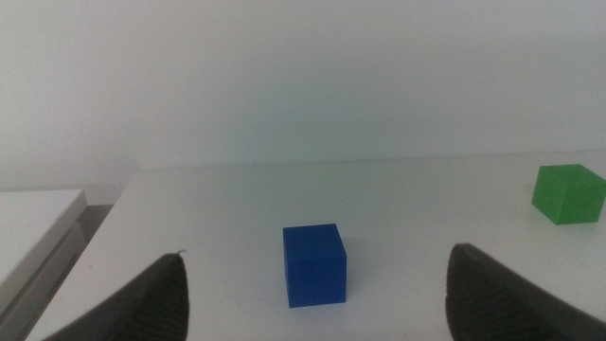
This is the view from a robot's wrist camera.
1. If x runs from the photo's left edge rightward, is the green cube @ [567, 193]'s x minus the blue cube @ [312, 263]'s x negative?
no
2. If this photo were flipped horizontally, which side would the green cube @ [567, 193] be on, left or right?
left
